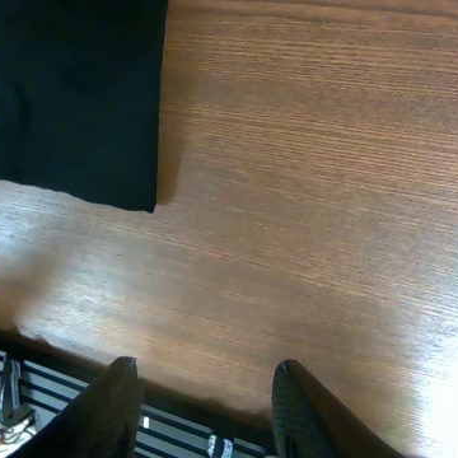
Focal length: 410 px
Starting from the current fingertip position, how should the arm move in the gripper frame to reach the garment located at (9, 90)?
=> Left: 6.0 inches, then up: 1.4 inches, then forward: 10.2 inches
